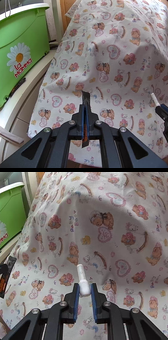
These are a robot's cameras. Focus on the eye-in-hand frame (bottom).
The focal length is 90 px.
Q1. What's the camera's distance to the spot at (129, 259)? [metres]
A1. approx. 0.154 metres

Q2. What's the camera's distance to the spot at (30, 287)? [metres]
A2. approx. 0.186 metres

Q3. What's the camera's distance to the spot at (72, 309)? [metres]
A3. approx. 0.066 metres

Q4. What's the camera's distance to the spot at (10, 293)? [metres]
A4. approx. 0.171 metres

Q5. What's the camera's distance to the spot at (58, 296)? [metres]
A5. approx. 0.167 metres

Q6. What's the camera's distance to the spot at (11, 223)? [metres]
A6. approx. 0.333 metres

